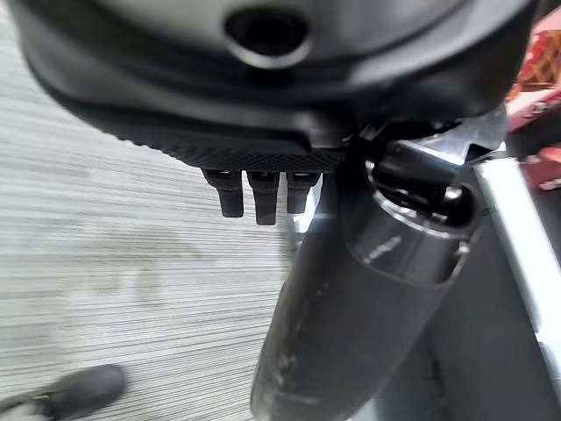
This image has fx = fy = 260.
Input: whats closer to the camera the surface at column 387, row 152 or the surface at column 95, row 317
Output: the surface at column 387, row 152
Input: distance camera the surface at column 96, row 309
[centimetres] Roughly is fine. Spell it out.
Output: fifty centimetres
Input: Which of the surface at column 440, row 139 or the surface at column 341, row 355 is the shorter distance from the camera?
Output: the surface at column 440, row 139
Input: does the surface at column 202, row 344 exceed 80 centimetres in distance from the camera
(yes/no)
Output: no
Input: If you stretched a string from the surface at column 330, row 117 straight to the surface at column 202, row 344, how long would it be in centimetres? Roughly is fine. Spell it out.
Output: sixty-three centimetres
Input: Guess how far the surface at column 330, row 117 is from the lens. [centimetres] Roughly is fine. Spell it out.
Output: six centimetres
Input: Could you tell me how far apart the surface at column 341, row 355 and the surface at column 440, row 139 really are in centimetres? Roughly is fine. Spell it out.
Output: eight centimetres
